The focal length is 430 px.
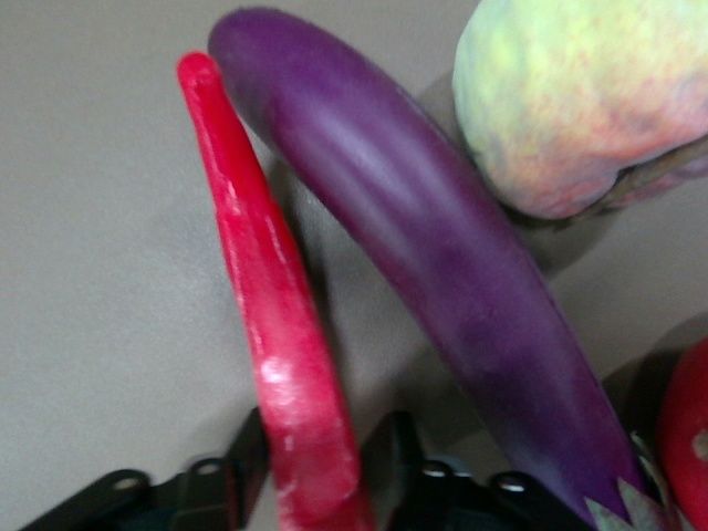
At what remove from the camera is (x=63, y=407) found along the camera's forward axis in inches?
6.18

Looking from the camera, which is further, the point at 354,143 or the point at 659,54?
the point at 354,143

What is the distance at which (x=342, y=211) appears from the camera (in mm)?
120

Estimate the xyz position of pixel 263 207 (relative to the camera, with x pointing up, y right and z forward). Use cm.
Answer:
(1.8, -2.7, 12.3)

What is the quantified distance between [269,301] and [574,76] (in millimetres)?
97

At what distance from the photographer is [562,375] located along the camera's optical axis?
117mm

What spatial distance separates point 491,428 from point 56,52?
194 millimetres

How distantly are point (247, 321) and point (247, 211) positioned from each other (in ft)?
0.112

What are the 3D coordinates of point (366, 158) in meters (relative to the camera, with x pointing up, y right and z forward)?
(0.029, 0.002, 0.110)

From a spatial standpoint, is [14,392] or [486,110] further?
[14,392]

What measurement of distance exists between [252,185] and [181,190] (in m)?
0.047

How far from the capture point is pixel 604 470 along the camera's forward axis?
11.9 centimetres

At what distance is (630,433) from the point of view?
154 millimetres

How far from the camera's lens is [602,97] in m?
0.088

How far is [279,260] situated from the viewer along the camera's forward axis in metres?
0.128

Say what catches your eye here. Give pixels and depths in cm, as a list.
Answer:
- chili (272, 321): 13.2 cm
- eggplant (443, 277): 11.4 cm

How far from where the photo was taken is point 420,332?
0.154 m
